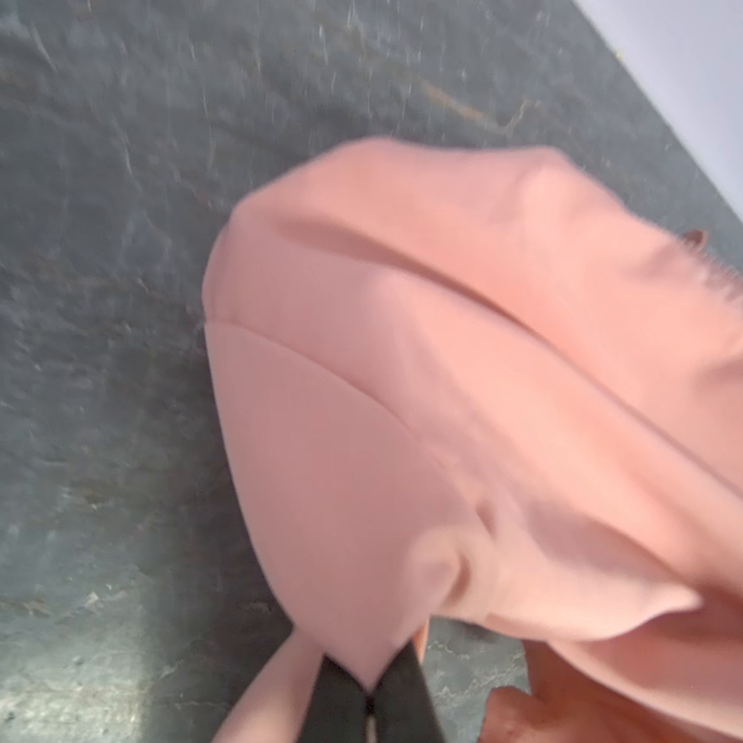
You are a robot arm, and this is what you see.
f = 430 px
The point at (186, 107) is 0.000 metres above the floor.
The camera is 0.212 metres above the floor.
